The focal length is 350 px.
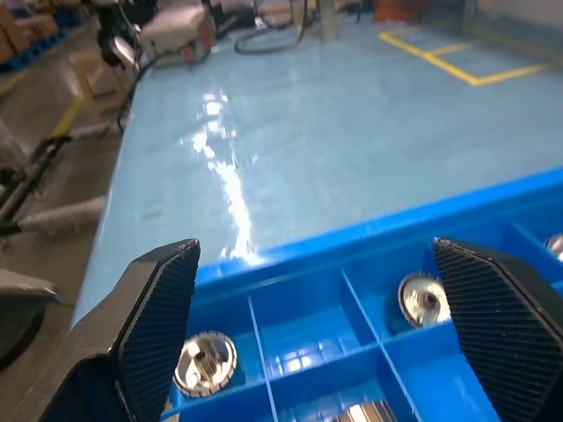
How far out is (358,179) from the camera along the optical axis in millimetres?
337

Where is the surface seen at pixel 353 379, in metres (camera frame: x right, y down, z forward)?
(0.040, 0.089, 0.182)

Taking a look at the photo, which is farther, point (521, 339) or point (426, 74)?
point (426, 74)

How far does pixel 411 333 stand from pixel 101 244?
0.276m

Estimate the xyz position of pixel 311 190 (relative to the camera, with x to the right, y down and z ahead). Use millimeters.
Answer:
(33, -19, 336)

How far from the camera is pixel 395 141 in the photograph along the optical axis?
38.0 centimetres

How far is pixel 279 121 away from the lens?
1.486 ft

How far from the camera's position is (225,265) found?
19.4 centimetres

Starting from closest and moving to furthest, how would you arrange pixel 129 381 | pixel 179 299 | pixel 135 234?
1. pixel 129 381
2. pixel 179 299
3. pixel 135 234

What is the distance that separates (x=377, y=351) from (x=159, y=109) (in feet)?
1.602

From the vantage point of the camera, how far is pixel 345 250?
0.642ft

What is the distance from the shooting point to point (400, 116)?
1.383 feet

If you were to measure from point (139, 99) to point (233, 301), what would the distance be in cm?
49.4

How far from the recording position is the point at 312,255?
0.193 metres

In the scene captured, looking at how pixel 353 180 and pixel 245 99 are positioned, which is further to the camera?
pixel 245 99

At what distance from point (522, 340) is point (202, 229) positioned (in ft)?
0.905

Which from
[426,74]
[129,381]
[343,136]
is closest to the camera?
[129,381]

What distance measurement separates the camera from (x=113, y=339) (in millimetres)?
60

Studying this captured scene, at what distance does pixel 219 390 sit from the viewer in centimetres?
17.2

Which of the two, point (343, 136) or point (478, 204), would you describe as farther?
point (343, 136)

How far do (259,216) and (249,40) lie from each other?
558mm

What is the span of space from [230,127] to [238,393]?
358mm

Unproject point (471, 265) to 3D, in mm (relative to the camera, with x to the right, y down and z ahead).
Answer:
(47, 14, 84)
